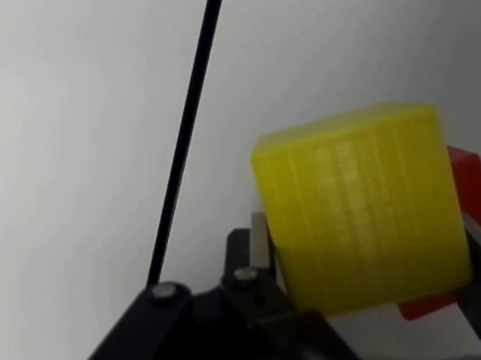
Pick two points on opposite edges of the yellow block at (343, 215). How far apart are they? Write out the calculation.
Physical size ≈ 5.2 cm
Edge pixels: (271, 233), (454, 188)
Size in pixels = √((454 - 271)² + (233 - 188)²) = 188 px
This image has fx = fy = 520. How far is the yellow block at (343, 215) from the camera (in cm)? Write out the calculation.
Depth = focal length · physical size / size in pixels = 520 · 5.2 / 188 = 14.4 cm
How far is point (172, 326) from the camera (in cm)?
10.8
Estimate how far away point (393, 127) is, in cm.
14.0
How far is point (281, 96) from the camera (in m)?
0.285
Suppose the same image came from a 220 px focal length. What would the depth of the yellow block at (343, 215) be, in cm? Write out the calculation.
Depth = focal length · physical size / size in pixels = 220 · 5.2 / 188 = 6.1 cm
